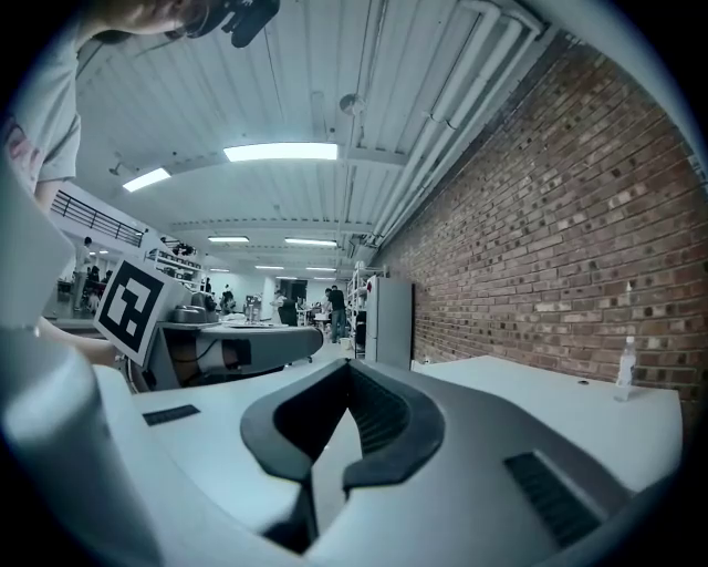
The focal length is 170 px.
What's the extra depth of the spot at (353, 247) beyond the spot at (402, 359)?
7.2ft
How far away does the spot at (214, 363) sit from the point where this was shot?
0.3ft
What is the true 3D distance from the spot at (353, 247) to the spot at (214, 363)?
14.2ft
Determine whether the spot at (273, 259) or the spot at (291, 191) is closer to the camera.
The spot at (291, 191)
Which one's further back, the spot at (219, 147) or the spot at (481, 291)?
The spot at (219, 147)
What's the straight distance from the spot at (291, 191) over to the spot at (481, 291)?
9.7ft
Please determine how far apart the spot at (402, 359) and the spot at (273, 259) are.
13.0ft
